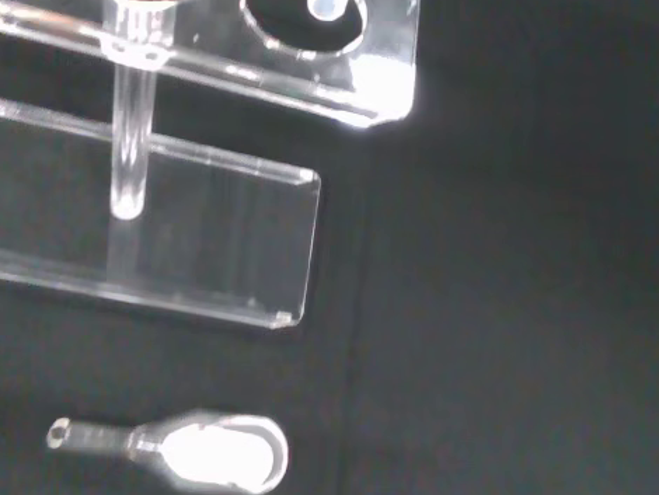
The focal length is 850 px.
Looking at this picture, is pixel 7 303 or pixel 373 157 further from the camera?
pixel 373 157

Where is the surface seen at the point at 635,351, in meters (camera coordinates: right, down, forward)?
(0.182, 0.062, 0.505)

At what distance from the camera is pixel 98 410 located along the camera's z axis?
0.414 m

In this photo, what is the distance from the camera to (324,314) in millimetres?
464

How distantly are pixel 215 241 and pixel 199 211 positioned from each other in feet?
0.066

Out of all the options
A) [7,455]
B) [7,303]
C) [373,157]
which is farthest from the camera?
[373,157]

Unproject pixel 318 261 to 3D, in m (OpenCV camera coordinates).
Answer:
(-0.006, 0.008, 0.477)

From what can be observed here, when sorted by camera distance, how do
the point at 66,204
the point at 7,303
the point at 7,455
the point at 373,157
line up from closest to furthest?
the point at 7,455, the point at 7,303, the point at 66,204, the point at 373,157

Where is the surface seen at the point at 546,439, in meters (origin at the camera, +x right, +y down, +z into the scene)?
(0.118, 0.105, 0.466)

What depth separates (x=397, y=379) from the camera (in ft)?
1.505

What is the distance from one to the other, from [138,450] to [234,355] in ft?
0.218

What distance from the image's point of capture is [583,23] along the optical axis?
2.018 ft

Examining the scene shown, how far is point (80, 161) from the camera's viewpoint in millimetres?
465

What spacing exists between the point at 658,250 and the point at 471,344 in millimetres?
155

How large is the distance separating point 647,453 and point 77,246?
32.9 cm

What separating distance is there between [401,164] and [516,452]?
18.1 centimetres

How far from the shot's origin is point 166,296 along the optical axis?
44.6 centimetres

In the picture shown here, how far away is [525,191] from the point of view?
1.754 feet

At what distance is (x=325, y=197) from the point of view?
0.496 metres

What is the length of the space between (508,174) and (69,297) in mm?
272

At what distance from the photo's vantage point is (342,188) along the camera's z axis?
50.1 cm

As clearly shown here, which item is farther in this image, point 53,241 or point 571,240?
point 571,240

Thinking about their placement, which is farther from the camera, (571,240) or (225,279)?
(571,240)
